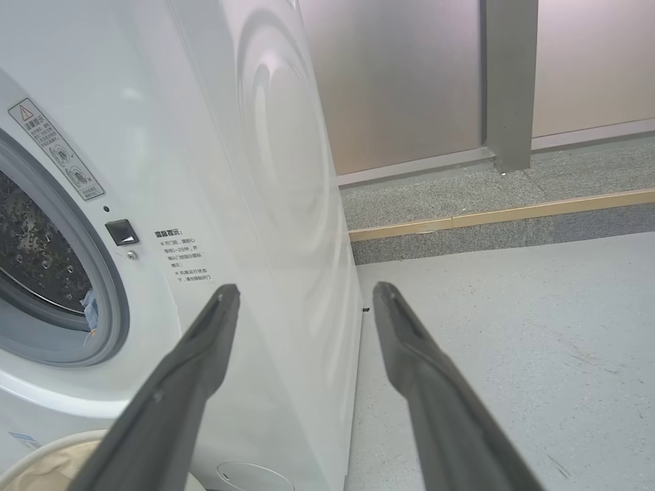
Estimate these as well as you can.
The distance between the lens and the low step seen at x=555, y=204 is 864 millimeters.
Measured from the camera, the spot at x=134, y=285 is 309 millimeters away.
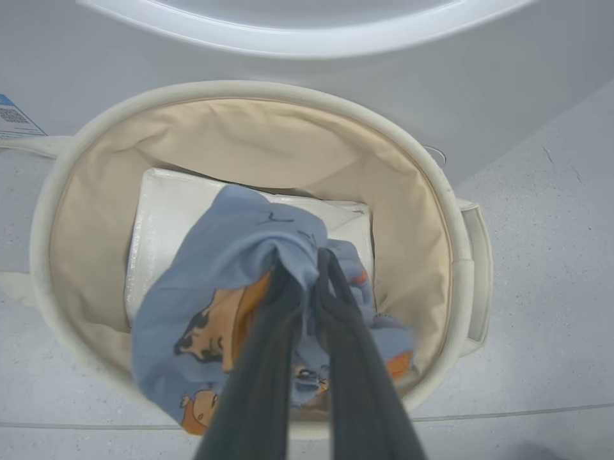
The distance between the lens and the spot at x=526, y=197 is 542 millimeters.
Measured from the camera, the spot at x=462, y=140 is 307 millimeters away.
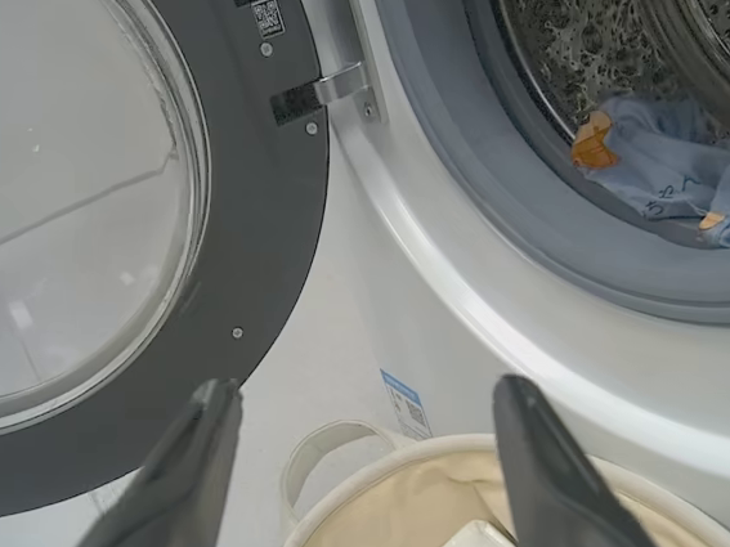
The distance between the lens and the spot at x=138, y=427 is 443 millimeters.
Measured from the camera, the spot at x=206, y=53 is 377 millimeters away.
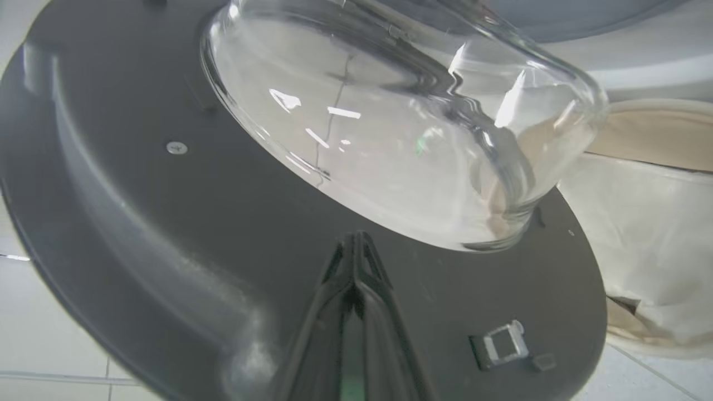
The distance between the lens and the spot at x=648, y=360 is 364 millimeters.
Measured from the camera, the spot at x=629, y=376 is 376 millimeters away.
